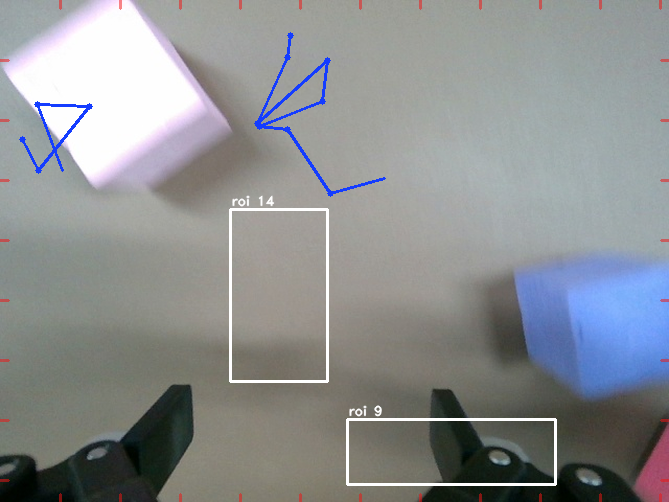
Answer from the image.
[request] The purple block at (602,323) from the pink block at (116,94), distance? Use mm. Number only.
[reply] 256
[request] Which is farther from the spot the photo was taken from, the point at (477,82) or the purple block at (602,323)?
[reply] point at (477,82)
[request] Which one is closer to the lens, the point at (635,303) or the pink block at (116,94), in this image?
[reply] pink block at (116,94)
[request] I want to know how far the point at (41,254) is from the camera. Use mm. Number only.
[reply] 240
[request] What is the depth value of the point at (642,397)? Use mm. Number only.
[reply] 275
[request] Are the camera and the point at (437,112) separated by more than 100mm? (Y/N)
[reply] Y
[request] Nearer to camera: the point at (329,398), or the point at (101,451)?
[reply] point at (101,451)
